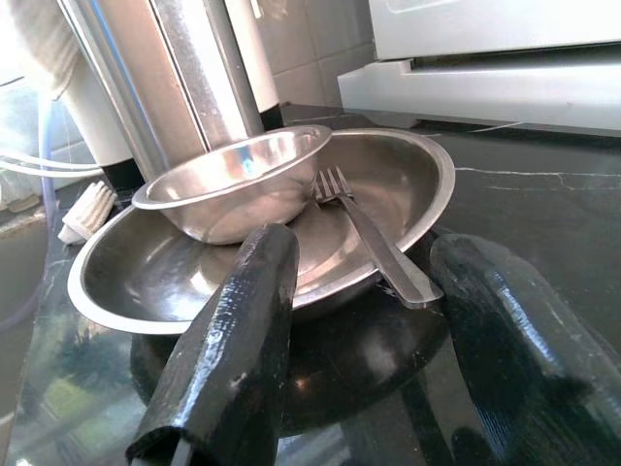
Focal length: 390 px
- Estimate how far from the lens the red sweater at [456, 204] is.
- not in the image
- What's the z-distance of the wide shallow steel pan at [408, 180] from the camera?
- approx. 21.9 cm
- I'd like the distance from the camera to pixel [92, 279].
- approx. 18.6 cm
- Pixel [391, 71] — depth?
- approx. 47.1 cm
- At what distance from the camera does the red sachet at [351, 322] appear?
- no red sachet in view
